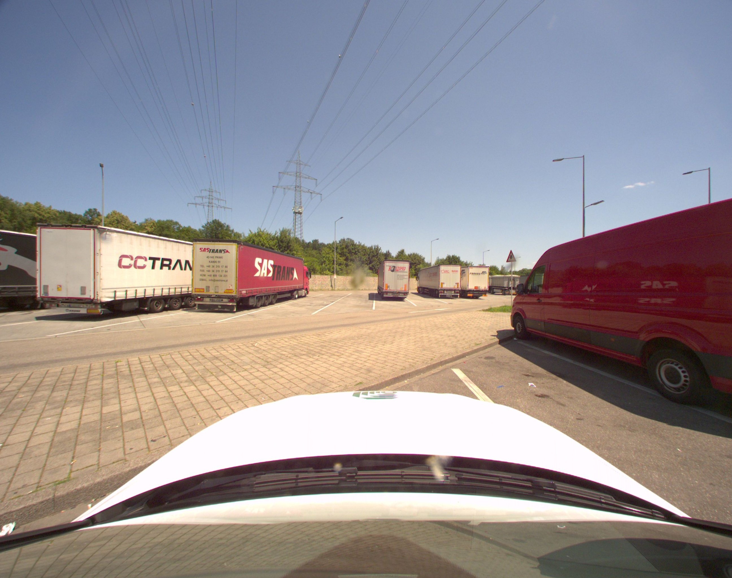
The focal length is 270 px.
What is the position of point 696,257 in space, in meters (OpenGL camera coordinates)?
(4.02, 0.37, -3.39)

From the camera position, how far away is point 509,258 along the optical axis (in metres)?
19.0

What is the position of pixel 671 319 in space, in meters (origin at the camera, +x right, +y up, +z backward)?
(3.94, -0.42, -3.59)

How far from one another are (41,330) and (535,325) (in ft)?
53.4

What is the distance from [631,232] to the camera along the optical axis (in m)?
4.37

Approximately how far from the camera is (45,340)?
8.30m

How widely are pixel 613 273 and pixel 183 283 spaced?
19.4 metres

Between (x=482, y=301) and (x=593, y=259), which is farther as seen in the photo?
(x=482, y=301)

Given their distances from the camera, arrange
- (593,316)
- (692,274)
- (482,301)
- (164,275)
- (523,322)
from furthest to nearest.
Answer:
(482,301)
(164,275)
(523,322)
(593,316)
(692,274)

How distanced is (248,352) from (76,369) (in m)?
2.62

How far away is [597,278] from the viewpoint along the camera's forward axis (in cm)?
500

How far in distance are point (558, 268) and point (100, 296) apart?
16654 mm

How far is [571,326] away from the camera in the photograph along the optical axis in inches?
224

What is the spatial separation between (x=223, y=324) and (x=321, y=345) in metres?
7.09

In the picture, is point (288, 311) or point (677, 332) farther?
point (288, 311)

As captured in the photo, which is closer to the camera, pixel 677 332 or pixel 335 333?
pixel 677 332

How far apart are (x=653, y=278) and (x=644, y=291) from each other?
22 centimetres

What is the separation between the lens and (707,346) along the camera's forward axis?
10.6 feet

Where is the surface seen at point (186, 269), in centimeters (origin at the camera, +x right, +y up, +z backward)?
(-1126, 105, -1668)

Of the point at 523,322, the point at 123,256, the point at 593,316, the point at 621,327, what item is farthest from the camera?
the point at 123,256

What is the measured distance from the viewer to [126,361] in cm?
503

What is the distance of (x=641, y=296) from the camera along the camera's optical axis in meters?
4.05

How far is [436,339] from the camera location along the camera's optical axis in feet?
24.1
